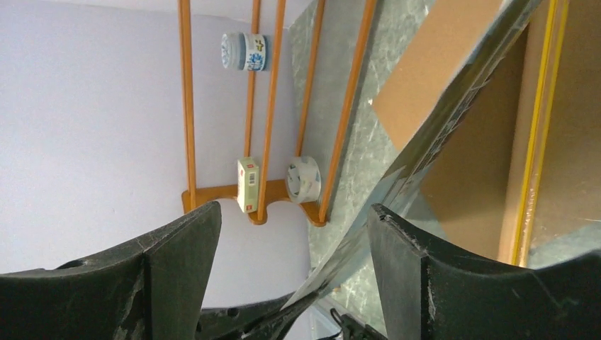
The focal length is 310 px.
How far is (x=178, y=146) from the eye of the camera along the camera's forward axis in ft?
2.372

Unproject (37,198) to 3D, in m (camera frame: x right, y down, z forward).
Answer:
(-0.542, 0.061, 0.612)

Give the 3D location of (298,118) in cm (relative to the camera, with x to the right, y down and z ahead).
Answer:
(-1.9, -13.2, 81.4)

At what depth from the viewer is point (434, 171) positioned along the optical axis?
1.401 feet

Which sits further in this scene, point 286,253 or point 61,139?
point 286,253

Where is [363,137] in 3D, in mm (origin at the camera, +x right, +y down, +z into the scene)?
(107, -58, 575)

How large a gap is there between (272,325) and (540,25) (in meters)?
0.359

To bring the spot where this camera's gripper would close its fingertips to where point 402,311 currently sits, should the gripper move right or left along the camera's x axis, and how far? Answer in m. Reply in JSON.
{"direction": "right", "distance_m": 0.035}

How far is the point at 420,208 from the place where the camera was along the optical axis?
0.457m

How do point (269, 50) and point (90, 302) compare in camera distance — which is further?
point (269, 50)

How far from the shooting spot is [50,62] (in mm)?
617

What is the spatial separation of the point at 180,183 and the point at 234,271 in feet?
0.849

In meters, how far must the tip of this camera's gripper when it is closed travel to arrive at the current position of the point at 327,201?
0.545

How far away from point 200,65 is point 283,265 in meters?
0.559

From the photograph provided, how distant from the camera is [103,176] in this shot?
2.162 feet

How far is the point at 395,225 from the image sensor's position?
0.347ft

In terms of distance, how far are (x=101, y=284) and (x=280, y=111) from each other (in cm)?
79.3

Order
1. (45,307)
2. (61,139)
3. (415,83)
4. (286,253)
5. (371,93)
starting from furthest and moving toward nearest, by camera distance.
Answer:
(286,253), (61,139), (371,93), (415,83), (45,307)

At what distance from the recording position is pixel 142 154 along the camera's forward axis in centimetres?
69.0

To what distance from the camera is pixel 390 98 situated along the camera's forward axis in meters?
0.494

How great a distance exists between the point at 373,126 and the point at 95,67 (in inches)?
23.49

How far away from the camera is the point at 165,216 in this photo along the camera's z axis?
71.1 centimetres

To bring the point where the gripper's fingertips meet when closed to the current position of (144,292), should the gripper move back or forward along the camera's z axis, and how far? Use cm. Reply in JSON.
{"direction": "back", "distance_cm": 7.2}

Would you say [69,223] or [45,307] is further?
[69,223]

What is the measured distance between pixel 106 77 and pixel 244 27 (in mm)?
339

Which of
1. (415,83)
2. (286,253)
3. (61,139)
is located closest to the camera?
(415,83)

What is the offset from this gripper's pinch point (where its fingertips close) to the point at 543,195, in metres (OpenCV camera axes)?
(0.241, 0.008, 0.152)
